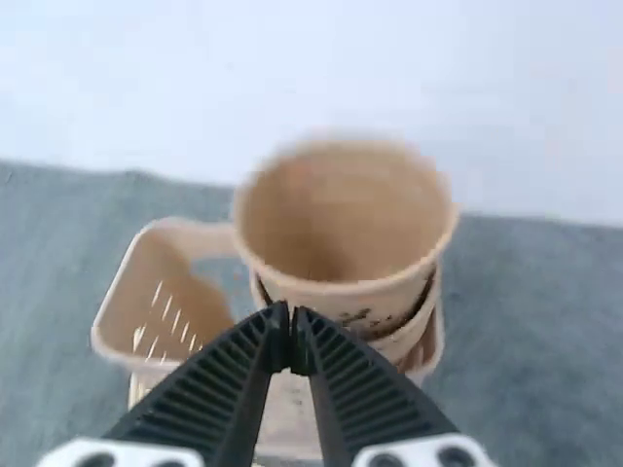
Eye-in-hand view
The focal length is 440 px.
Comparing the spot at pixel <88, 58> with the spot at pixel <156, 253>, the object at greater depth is the spot at pixel <88, 58>.
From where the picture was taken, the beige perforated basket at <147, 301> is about 225 mm away.
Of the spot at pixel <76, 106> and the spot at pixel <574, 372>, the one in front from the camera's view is the spot at pixel <574, 372>.
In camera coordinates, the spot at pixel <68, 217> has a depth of 453 mm.
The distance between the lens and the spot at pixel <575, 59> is 317 mm.
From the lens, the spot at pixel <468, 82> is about 349 mm away.
